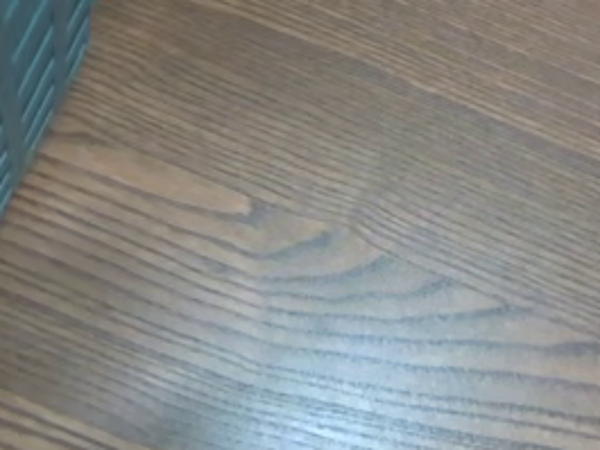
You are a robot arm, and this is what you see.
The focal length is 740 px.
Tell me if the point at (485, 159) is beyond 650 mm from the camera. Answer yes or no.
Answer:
No
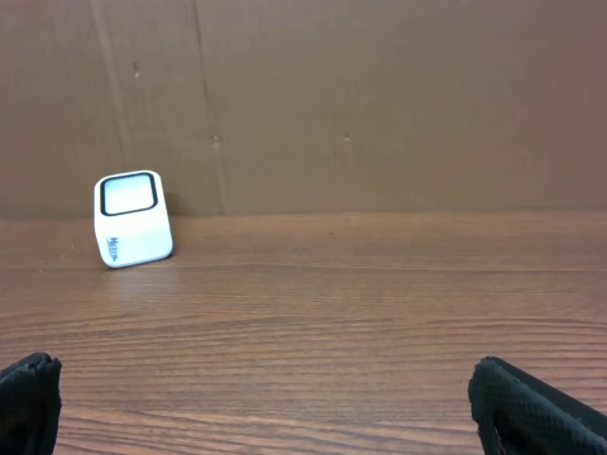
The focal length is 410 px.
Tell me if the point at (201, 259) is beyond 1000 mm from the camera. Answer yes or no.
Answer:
No
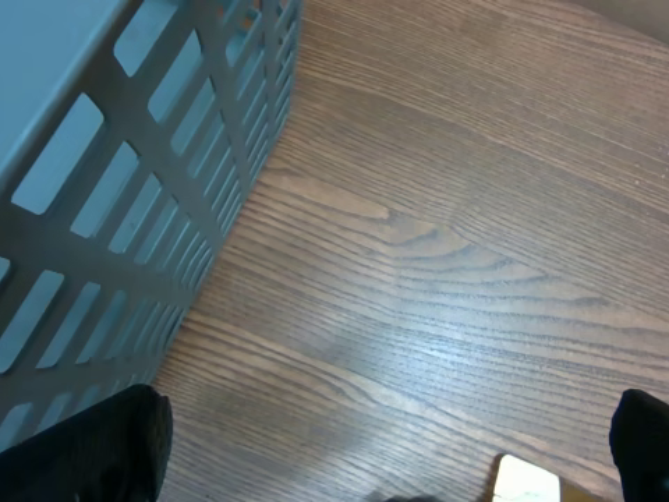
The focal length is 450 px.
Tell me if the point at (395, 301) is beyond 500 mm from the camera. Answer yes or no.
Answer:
No
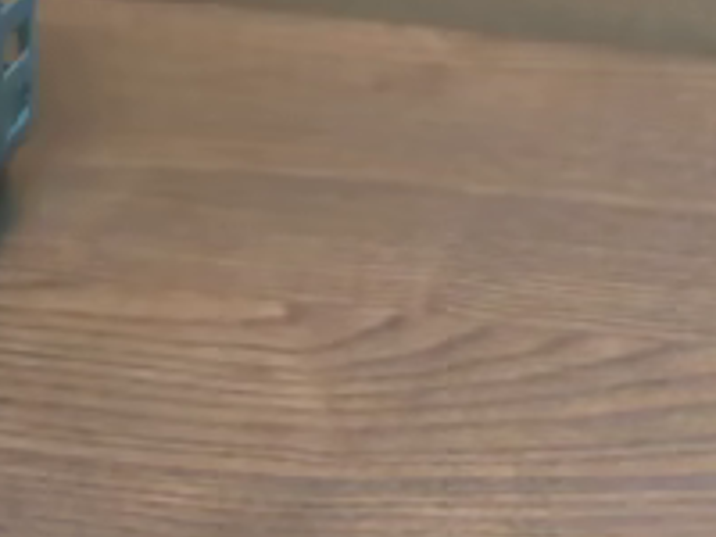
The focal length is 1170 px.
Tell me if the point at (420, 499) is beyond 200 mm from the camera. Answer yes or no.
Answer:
Yes
